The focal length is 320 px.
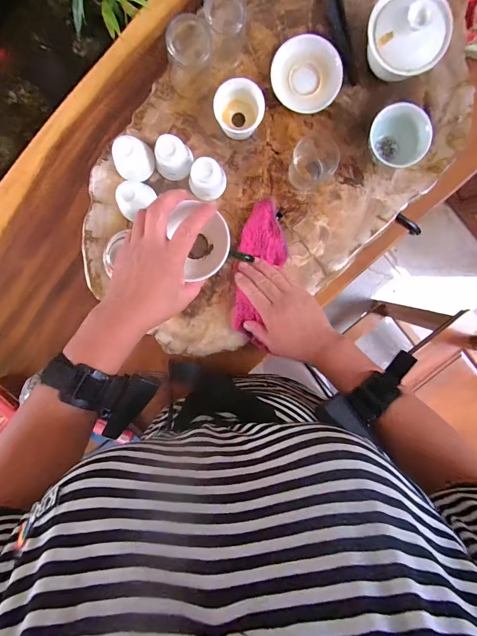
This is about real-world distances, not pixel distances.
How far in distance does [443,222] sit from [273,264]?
43.84 inches

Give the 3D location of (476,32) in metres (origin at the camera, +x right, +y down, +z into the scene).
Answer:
(0.336, -0.404, 0.445)

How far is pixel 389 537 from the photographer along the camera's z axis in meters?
0.16

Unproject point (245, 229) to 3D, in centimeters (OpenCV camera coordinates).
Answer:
(1.0, -12.4, 44.3)

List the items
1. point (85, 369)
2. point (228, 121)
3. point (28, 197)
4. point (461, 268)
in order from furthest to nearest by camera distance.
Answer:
point (461, 268) > point (28, 197) > point (228, 121) > point (85, 369)

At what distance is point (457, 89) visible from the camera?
42.2 centimetres

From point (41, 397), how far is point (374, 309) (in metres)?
1.14

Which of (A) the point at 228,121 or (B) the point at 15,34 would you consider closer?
(A) the point at 228,121

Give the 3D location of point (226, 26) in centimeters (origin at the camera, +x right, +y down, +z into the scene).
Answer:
(-1.4, -36.1, 39.1)

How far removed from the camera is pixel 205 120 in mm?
433

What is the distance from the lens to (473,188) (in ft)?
3.34

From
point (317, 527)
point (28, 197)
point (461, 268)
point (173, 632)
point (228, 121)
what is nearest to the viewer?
point (173, 632)

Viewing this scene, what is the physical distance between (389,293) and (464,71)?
89.8 cm

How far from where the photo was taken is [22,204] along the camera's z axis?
488 mm

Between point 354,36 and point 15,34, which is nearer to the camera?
point 354,36

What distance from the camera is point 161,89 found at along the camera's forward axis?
426mm

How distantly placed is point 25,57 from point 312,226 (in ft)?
1.92

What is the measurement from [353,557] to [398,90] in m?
0.54

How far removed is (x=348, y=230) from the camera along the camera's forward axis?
0.45 meters

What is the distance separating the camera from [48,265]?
50.2 centimetres

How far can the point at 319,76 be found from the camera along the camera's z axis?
414 millimetres

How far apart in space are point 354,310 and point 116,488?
48.85 inches

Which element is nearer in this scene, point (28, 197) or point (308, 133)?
point (308, 133)
